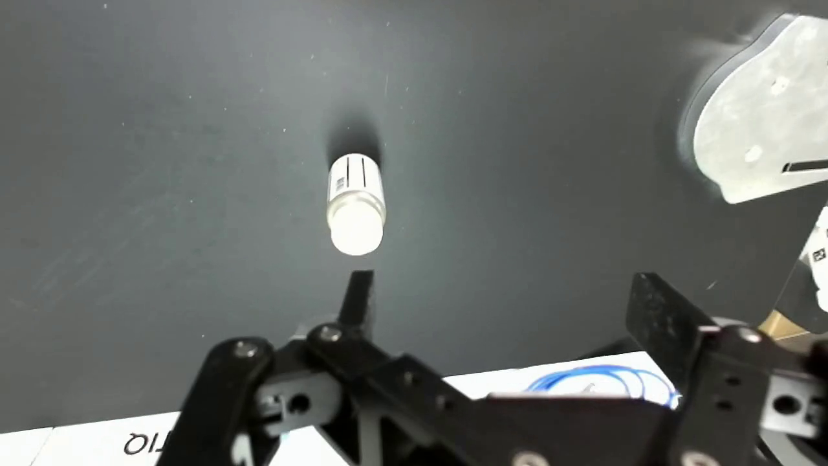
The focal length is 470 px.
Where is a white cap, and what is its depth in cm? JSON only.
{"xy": [354, 222], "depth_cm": 37.9}
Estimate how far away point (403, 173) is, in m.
0.476
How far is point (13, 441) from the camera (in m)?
0.598
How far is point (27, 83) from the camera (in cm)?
38.9
